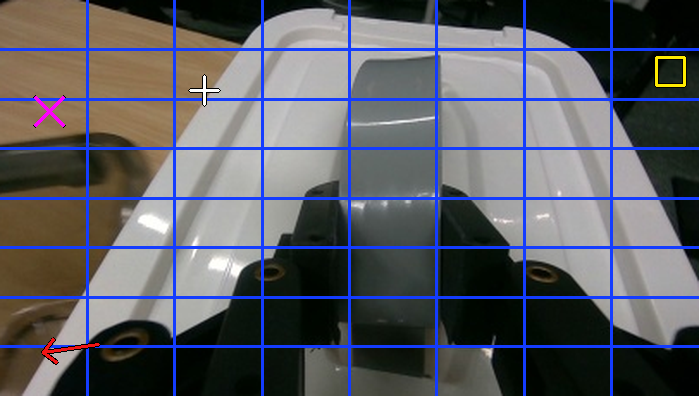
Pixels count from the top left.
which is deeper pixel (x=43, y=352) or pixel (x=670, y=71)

Pixel (x=670, y=71)

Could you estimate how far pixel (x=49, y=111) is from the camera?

~15.2 inches

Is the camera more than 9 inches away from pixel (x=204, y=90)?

Yes

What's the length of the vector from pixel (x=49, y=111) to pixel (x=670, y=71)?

~80.7 inches

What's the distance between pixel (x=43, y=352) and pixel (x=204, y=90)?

~11.1 inches

